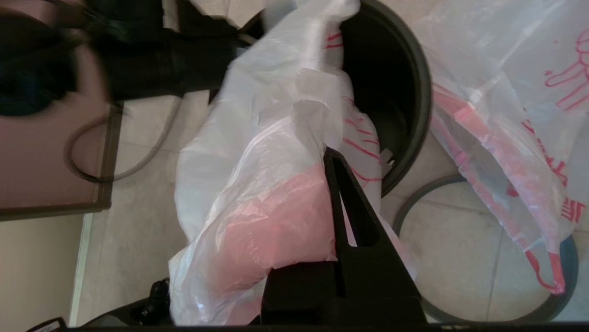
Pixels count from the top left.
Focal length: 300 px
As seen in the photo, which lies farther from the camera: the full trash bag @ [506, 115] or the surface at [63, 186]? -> surface at [63, 186]
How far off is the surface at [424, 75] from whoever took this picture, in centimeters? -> 27.8
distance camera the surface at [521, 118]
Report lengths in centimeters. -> 31.5
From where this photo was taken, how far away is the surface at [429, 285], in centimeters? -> 50.8
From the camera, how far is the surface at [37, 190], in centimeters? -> 70.0
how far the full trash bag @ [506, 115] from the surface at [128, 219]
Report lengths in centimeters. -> 85.9
